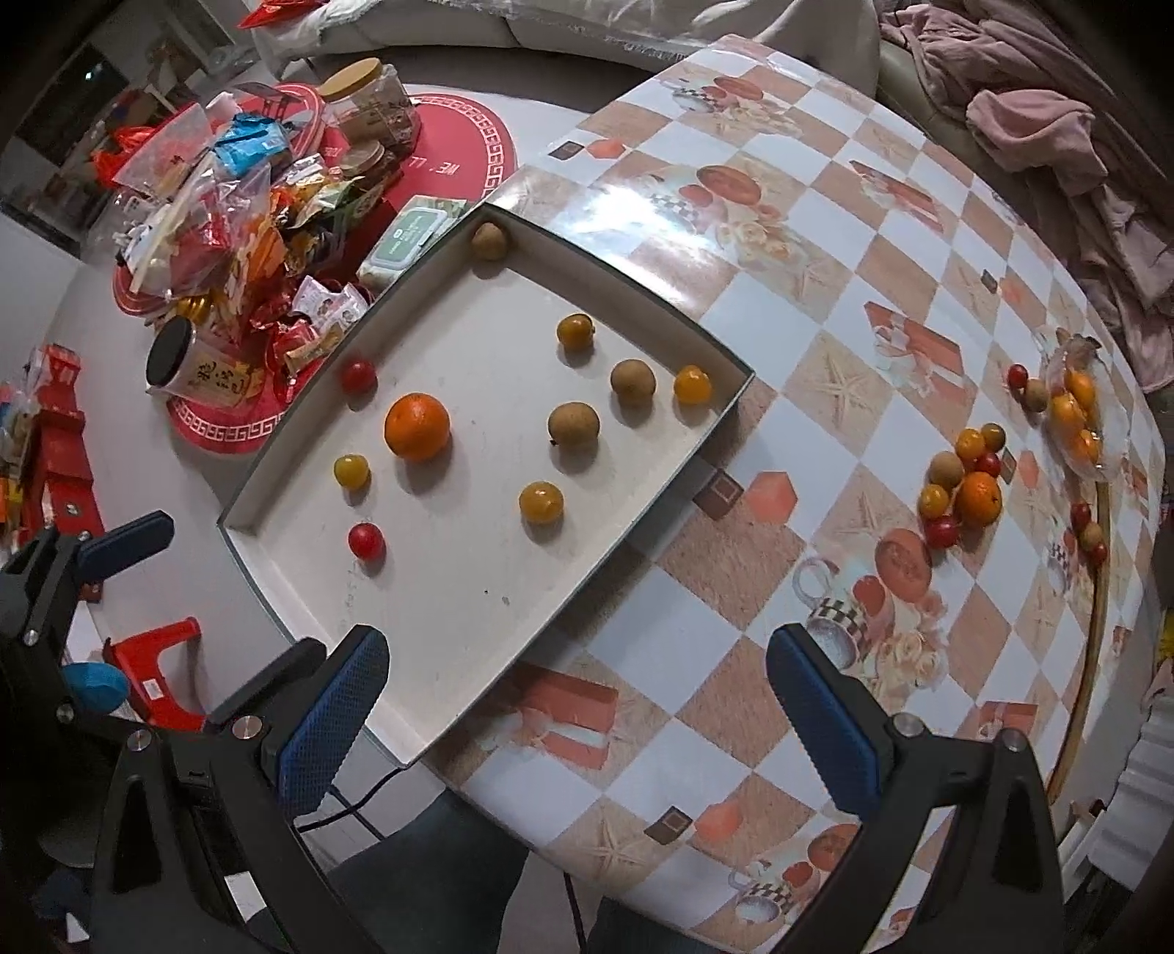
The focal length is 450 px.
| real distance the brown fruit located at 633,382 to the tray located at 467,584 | 14.4 cm |
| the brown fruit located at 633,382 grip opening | 2.4 cm |
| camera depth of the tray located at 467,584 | 24.7 cm |
